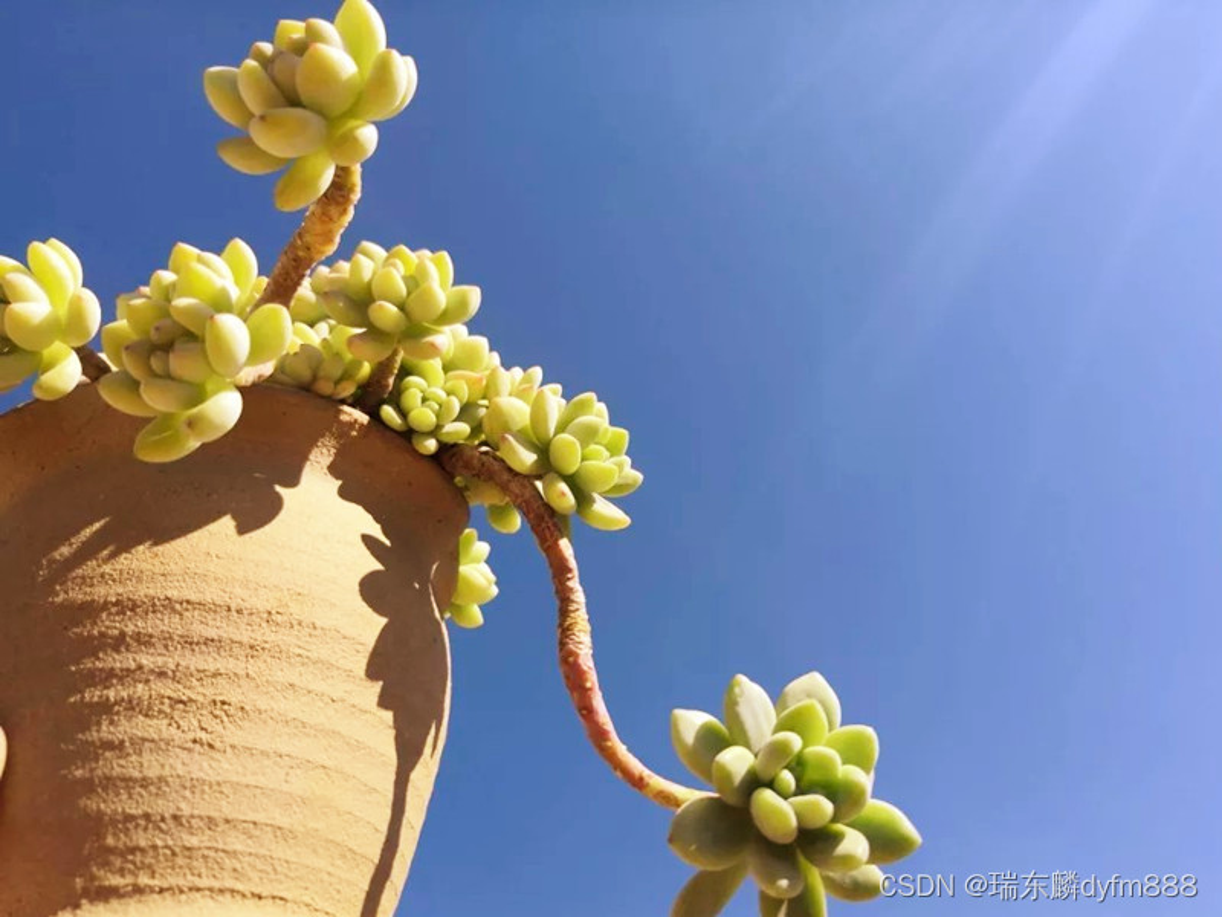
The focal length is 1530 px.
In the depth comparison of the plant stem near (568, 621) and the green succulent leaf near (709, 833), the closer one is the green succulent leaf.
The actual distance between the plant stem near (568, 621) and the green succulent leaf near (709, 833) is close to 8 centimeters.
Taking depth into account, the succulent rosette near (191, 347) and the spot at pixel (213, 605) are 6 centimeters apart.
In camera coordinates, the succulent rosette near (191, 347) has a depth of 34 centimeters.
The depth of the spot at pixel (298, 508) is 36 centimeters.
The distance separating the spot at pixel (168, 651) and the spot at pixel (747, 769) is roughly 13 centimeters.
